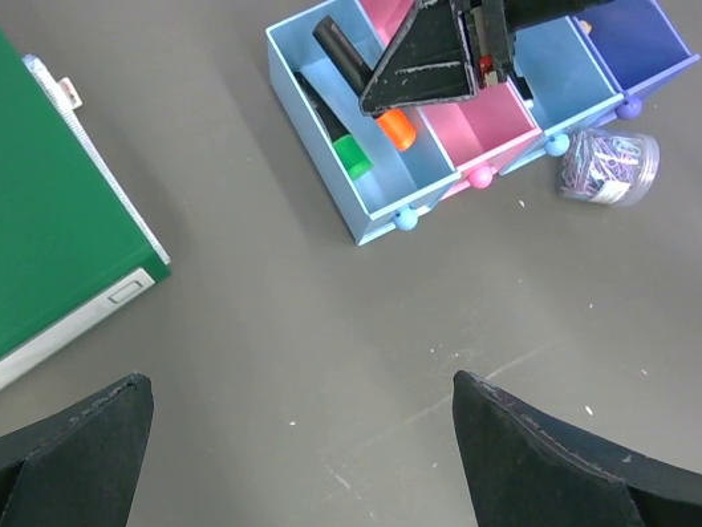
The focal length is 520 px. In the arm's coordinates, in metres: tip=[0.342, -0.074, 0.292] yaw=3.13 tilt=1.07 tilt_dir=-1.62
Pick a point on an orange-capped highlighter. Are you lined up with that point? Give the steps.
Orange-capped highlighter: pixel (347, 59)
Going straight down, the gripper lands at: (283, 409)
Gap right in the image: about 0.042 m
Gap up in the image: about 0.237 m
Image right, in the arm's axes = (cos(yaw), sin(yaw)) = (cos(3.13), sin(3.13)) = (-1.000, 0.012)
Image up, in the arm's axes = (-sin(yaw), cos(yaw)) = (-0.012, -1.000)
Move = gap right * image right + gap up * image up = 0.042 * (-1.000, 0.012) + 0.237 * (-0.012, -1.000) = (-0.045, -0.236) m
New position = tip + move = (0.342, -0.074) + (-0.045, -0.236) = (0.297, -0.310) m
Length of the move = sqrt((-0.045)^2 + (-0.236)^2) = 0.240 m
Lined up (within 0.02 m)? 0.240 >= 0.02, so no
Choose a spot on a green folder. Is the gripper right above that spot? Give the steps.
Green folder: pixel (4, 244)
Going straight down, the gripper lands at: (283, 409)
Gap right in the image: about -0.188 m
Gap up in the image: about 0.106 m
Image right, in the arm's axes = (cos(yaw), sin(yaw)) = (cos(3.13), sin(3.13)) = (-1.000, 0.012)
Image up, in the arm's axes = (-sin(yaw), cos(yaw)) = (-0.012, -1.000)
Move = gap right * image right + gap up * image up = -0.188 * (-1.000, 0.012) + 0.106 * (-0.012, -1.000) = (0.187, -0.108) m
New position = tip + move = (0.342, -0.074) + (0.187, -0.108) = (0.529, -0.182) m
Length of the move = sqrt(0.187^2 + (-0.108)^2) = 0.216 m
Lined up (within 0.02 m)? 0.216 >= 0.02, so no
